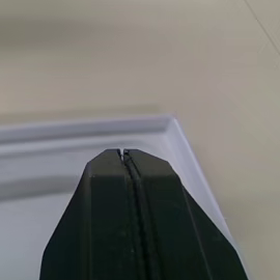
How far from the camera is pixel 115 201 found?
71mm

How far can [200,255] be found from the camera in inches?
2.54

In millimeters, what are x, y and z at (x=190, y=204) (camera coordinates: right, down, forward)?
(9, 11, 73)

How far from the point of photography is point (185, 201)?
72mm

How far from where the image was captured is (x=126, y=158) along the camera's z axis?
0.285 feet

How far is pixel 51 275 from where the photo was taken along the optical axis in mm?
62

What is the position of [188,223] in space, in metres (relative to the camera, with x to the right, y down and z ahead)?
(0.008, 0.014, 0.069)

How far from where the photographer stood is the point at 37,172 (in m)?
0.155

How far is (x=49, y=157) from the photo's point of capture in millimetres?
161

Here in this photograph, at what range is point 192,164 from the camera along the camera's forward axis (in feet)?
0.616

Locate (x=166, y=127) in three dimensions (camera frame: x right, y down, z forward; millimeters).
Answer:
(12, -6, 199)

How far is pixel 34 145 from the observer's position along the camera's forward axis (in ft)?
0.526

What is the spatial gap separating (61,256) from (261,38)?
24.4cm
